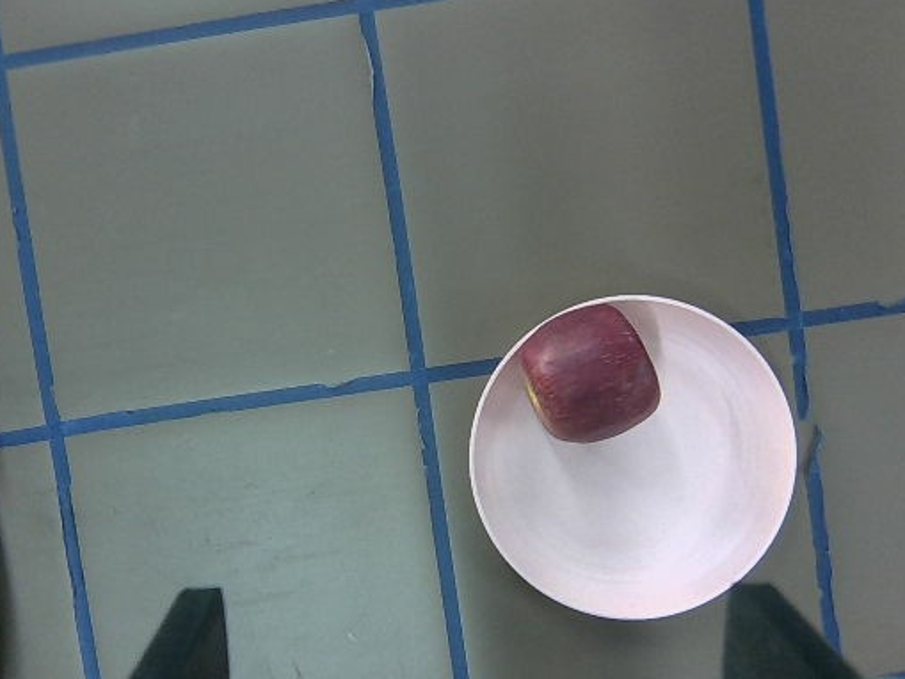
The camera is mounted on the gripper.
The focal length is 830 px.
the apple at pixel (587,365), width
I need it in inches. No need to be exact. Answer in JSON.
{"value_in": 3}
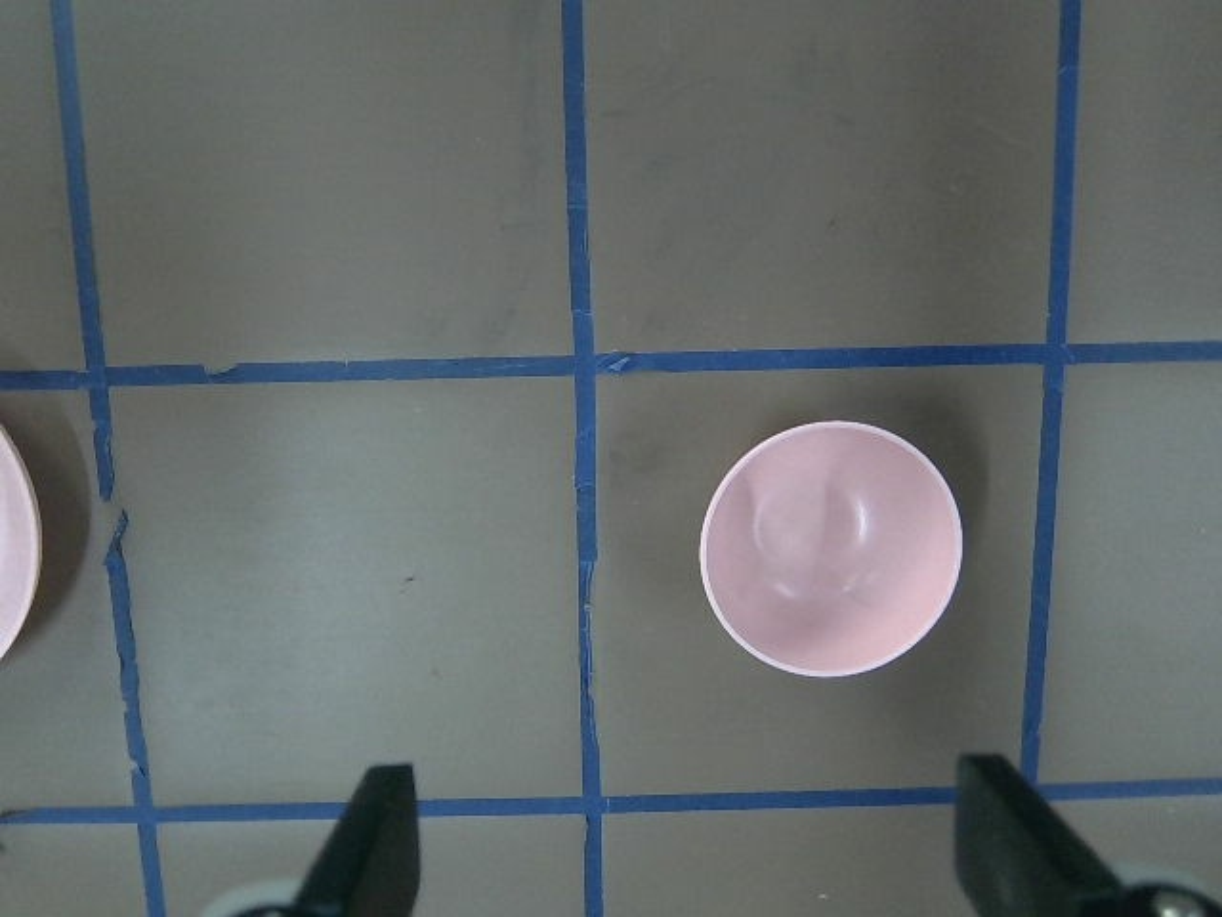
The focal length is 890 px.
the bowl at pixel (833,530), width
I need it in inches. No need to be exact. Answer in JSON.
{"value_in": 5}
